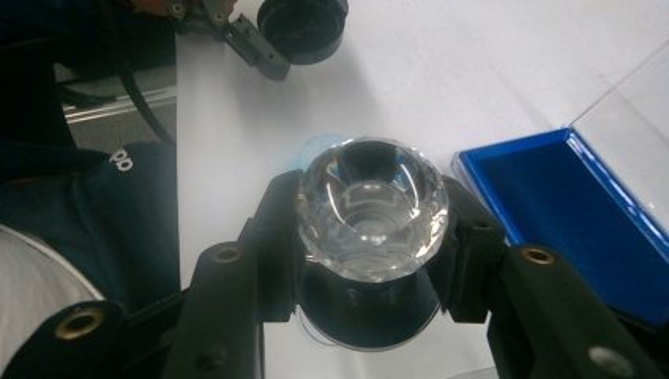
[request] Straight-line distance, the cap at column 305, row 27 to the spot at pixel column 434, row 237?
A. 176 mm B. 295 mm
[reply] A
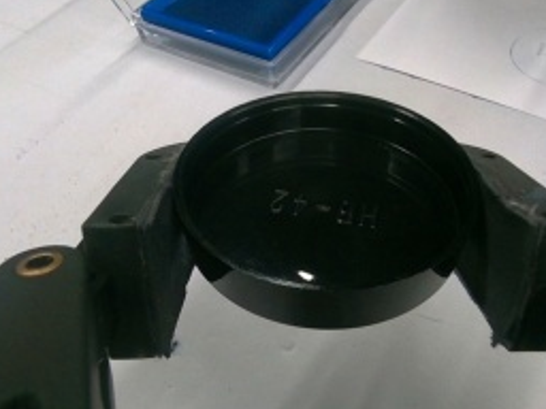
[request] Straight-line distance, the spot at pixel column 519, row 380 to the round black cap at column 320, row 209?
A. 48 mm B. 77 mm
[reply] B
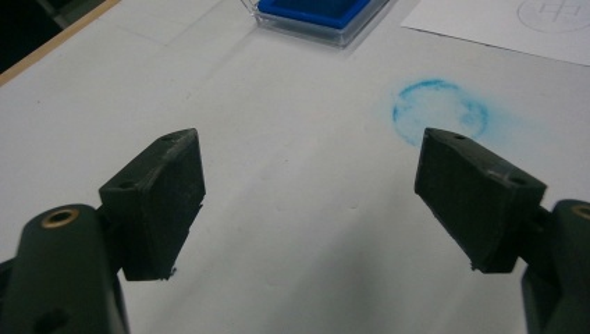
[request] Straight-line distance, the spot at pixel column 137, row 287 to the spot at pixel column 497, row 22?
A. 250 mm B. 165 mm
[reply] A
